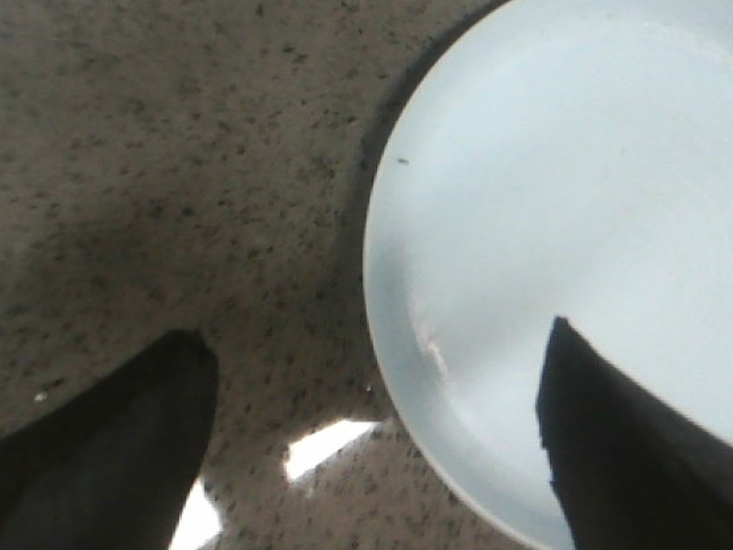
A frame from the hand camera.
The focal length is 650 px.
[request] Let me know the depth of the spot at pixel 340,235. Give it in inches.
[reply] Its depth is about 7.8 inches.
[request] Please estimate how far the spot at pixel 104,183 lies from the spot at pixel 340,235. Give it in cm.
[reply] approx 6.9 centimeters
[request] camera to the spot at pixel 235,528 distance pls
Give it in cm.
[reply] 19.5 centimeters from the camera.
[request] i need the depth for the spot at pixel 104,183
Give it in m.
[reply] The spot at pixel 104,183 sits about 0.188 meters away.
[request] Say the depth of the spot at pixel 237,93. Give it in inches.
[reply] Around 7.6 inches.
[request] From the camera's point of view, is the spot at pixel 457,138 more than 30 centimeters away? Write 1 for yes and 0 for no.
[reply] 0
